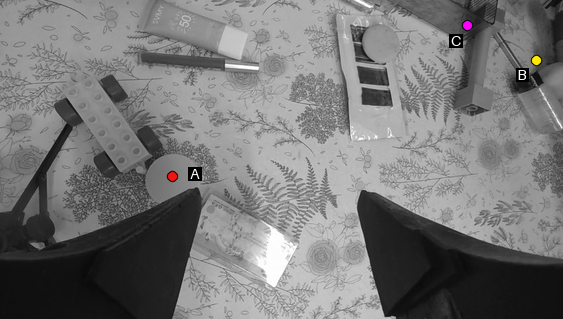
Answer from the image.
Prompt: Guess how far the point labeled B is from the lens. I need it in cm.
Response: about 44.9 cm

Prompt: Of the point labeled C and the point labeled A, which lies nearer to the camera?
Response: the point labeled A

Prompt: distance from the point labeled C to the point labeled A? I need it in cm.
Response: about 42.6 cm

